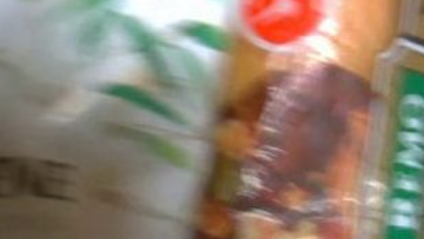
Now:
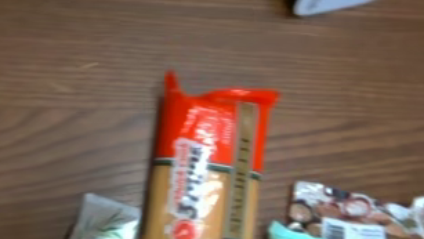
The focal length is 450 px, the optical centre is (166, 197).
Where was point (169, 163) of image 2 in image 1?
out of view
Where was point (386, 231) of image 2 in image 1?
out of view
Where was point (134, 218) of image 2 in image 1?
out of view
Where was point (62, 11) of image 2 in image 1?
out of view
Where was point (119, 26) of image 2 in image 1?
out of view
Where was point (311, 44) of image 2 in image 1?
out of view
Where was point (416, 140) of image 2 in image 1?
out of view
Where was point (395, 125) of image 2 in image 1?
out of view
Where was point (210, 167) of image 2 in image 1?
out of view
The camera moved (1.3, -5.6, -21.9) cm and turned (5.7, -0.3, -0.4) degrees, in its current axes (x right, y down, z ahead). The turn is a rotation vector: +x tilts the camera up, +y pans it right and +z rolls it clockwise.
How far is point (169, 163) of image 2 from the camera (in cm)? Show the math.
In image 1: out of view, so can't triangulate
Depth by eye: about 32.2 cm
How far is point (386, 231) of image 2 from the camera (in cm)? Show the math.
In image 1: out of view, so can't triangulate
Depth by eye: about 35.4 cm
